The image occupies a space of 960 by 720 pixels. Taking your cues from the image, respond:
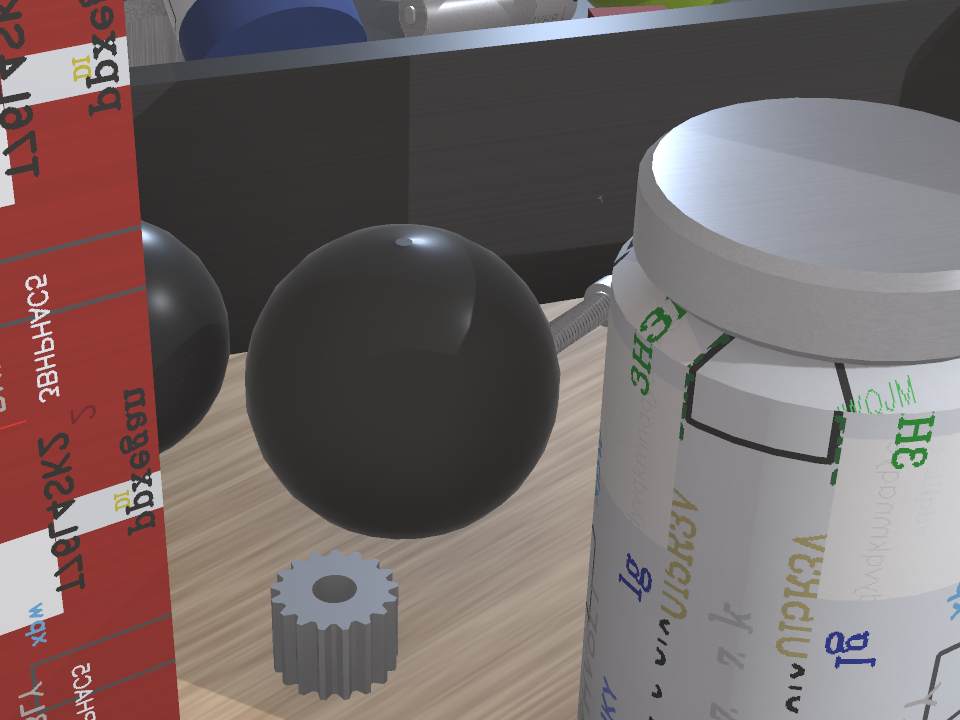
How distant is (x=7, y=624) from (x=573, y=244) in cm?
23.6

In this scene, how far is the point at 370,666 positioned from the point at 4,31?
158 millimetres

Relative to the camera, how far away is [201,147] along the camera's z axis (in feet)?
1.36

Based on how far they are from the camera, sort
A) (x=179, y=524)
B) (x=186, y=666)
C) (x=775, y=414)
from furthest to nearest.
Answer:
(x=179, y=524) → (x=186, y=666) → (x=775, y=414)

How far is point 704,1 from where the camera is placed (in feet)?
1.99

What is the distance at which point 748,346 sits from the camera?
0.26 m

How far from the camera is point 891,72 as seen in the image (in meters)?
0.47

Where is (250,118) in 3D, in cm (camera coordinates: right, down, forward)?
(-5.4, -5.7, 41.5)

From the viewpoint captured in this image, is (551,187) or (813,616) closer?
(813,616)

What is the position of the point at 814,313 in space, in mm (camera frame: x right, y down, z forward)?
(47, -6, 245)

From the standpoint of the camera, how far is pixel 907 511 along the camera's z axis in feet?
0.85

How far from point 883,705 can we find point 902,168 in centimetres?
8.5

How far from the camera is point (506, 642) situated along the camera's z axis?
354 millimetres

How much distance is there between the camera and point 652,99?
452 mm

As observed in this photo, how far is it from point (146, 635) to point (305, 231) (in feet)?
0.57

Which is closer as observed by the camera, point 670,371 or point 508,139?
point 670,371

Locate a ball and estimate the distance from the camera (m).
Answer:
(402, 381), 0.341 m

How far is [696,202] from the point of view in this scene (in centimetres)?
25.9
